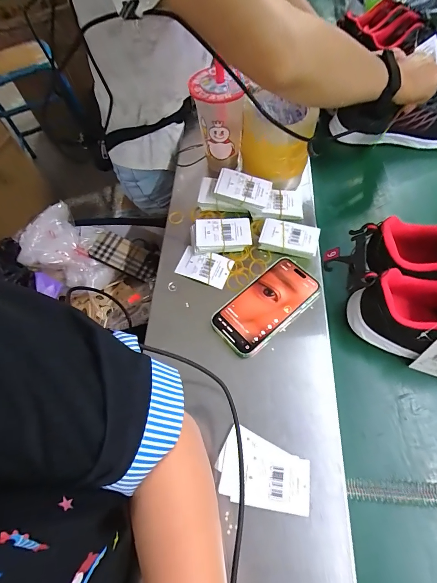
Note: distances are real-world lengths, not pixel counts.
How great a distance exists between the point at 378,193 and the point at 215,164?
28.7 cm

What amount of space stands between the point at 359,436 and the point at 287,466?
0.325 ft

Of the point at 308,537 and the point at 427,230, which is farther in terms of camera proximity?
the point at 427,230

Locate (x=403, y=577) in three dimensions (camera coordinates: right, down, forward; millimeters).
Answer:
(179, 277, 296)

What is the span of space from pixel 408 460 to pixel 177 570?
278 millimetres

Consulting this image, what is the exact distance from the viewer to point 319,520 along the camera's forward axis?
0.990 ft

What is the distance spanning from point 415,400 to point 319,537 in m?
0.193

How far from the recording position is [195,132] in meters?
0.605

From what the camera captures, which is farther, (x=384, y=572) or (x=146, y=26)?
(x=146, y=26)

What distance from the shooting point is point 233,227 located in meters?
0.459

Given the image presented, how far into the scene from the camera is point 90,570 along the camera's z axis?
195mm

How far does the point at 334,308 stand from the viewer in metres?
0.418

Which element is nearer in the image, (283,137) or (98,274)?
(283,137)

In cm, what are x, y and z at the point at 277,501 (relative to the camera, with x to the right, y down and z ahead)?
(5.9, 21.2, 30.8)

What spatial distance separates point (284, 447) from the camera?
33.9 cm

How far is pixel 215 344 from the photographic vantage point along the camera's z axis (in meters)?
0.407

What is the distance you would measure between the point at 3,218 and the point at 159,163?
1.066 metres

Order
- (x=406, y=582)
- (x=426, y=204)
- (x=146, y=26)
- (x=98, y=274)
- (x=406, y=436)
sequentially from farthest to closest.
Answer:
(x=98, y=274) > (x=426, y=204) > (x=146, y=26) > (x=406, y=436) > (x=406, y=582)

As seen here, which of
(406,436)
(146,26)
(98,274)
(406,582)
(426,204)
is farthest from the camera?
(98,274)

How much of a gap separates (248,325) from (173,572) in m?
0.251

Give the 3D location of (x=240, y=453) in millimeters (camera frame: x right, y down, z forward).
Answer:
(22, 157, 296)

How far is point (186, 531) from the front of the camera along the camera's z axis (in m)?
0.219

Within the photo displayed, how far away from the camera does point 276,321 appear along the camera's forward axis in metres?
0.396
